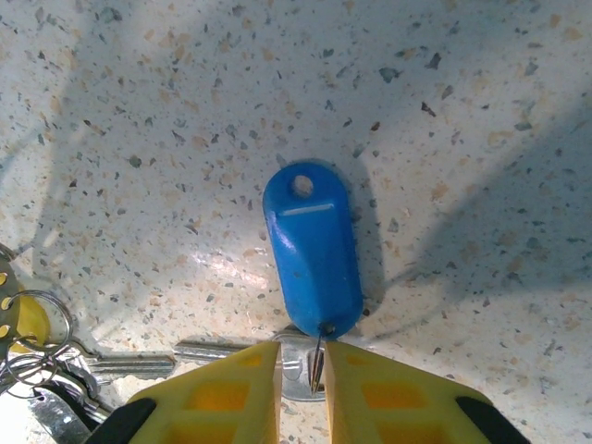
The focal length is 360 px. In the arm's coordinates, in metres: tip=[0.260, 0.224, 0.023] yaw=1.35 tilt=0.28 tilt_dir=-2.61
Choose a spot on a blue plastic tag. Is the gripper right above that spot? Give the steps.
Blue plastic tag: at (314, 248)
Going straight down, the gripper lands at: (309, 338)
Offset right in the image ≈ 0.002 m
Offset up in the image ≈ 0.028 m
Image right, in the arm's axes = (cos(yaw), sin(yaw)) = (cos(1.35), sin(1.35)) = (0.219, 0.976)
Image up, in the arm's axes = (-sin(yaw), cos(yaw)) = (-0.976, 0.219)
Move = offset right × image right + offset up × image up = 0.002 × (0.219, 0.976) + 0.028 × (-0.976, 0.219) = (-0.027, 0.008) m
Target = tip + move = (0.260, 0.224) + (-0.027, 0.008) = (0.233, 0.232) m
Distance to move = √((-0.027)² + 0.008²) = 0.028 m
Lined up (within 0.02 m)? 0.028 ≥ 0.02, so no
